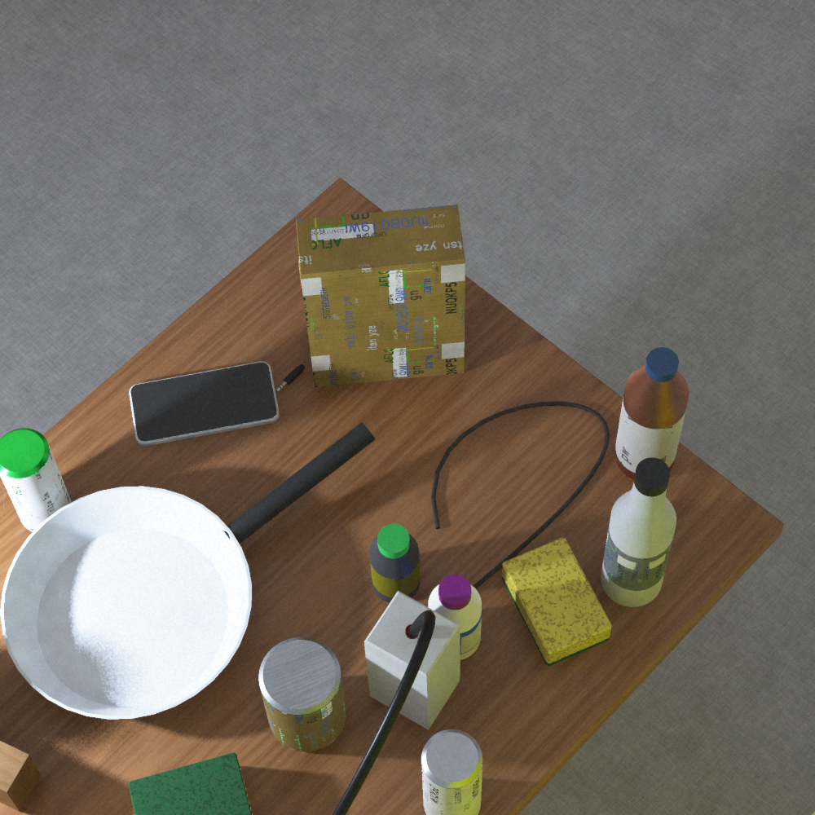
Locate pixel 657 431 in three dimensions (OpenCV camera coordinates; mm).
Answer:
(238, 23, 1854)

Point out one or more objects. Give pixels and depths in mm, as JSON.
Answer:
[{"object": "can", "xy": [451, 774], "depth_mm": 1671}, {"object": "bottle", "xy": [460, 610], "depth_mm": 1781}]

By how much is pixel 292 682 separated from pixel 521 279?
4.198ft

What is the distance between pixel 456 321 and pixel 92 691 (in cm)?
50.3

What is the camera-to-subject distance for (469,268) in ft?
9.584

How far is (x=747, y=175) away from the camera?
299.1 cm

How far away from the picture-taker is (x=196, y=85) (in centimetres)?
309.6

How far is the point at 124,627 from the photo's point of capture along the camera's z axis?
74.11 inches

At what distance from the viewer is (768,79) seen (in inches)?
121.21

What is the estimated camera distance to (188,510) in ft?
6.253

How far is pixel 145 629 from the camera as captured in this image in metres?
1.881

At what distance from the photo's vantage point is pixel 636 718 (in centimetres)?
257.9

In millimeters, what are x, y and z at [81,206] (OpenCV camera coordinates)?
(-501, -309, 2990)

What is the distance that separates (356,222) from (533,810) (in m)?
0.995

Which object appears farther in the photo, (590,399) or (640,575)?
(590,399)

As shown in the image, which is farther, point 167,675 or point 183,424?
point 183,424

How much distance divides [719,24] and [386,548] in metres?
1.608

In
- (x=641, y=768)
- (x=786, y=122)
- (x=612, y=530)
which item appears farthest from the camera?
(x=786, y=122)
